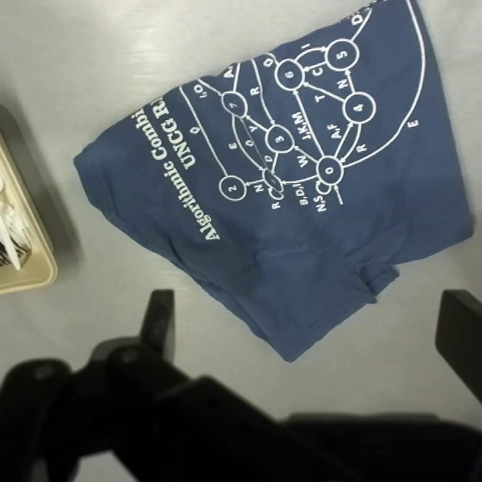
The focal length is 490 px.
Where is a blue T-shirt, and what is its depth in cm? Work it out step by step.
Pixel: (276, 176)
Edges: (162, 255), (450, 131)
Apparent size = sqrt((450 - 162)**2 + (255 - 131)**2) = 314 px
Physical size ~ 30.8 cm
Depth = focal length * physical size / apparent size = 490 * 30.8 / 314 = 48.1 cm
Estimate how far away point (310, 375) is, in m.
0.612
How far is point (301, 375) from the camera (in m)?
0.615
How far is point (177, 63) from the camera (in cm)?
46.3
